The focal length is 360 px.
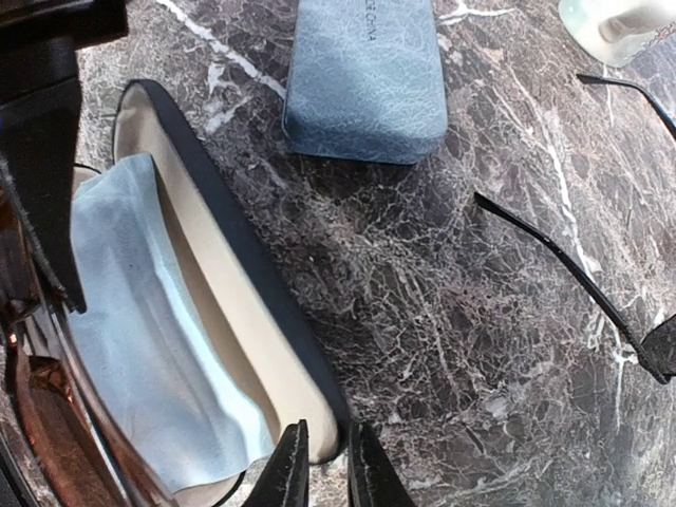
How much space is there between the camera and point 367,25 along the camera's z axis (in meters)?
0.140

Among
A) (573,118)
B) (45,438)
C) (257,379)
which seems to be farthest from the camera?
(573,118)

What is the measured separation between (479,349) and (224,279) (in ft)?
0.380

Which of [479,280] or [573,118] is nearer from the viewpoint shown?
[479,280]

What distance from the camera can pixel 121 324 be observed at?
0.125 meters

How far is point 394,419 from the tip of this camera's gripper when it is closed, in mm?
64

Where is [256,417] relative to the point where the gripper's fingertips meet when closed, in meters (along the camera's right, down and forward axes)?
(-0.027, 0.009, 0.032)

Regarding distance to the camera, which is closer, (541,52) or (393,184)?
(393,184)

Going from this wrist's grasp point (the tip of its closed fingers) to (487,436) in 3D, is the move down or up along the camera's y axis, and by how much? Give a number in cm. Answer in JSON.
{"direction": "down", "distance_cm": 3.5}

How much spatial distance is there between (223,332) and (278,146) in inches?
3.47

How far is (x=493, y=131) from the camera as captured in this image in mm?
173

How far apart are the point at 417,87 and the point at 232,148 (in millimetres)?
88

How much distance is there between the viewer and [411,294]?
15.6 cm

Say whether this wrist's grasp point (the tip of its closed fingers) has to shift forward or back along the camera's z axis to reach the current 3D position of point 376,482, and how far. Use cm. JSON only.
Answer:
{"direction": "back", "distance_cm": 3.0}

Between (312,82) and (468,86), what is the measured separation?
0.099 metres

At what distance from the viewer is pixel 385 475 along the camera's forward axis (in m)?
0.065

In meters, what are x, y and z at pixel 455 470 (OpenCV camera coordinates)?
(0.060, 0.102, 0.143)

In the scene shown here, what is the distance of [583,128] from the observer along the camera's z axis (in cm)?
18.0

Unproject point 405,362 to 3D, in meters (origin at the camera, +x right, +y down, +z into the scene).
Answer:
(0.034, 0.047, 0.151)

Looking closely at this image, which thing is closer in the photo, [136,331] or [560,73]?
[136,331]

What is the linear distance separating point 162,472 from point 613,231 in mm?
260

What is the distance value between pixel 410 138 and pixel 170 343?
12.3 cm

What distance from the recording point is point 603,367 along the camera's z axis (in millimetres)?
156

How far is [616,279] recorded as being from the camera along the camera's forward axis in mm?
165

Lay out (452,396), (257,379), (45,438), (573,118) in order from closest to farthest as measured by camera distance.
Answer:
1. (45,438)
2. (257,379)
3. (452,396)
4. (573,118)

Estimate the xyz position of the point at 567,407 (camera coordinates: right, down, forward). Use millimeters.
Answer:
(127, 81, 151)

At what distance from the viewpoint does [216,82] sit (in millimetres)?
168
